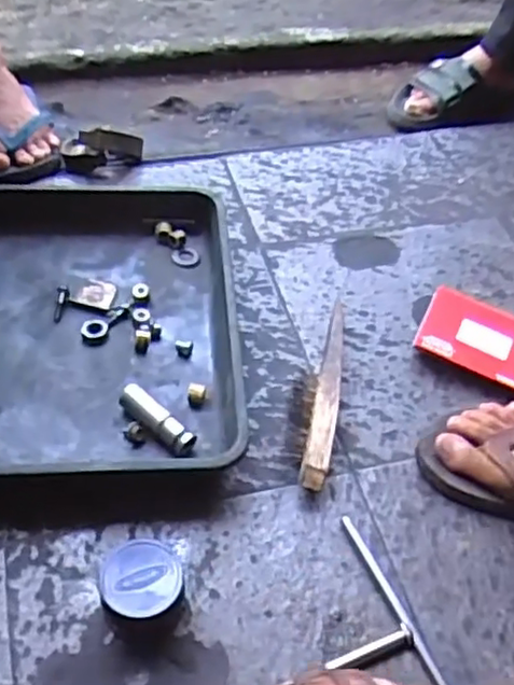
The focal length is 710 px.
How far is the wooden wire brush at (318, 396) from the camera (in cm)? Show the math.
Opposite edges: (335, 302), (317, 493)
Physical span parallel to the image plane ≈ 17.9 cm
Span in the image = √((335 - 317)² + (493 - 302)²) = 192 px
Distance from the camera = focal length · physical span / span in the image = 710 · 17.9 / 192 = 66.2 cm
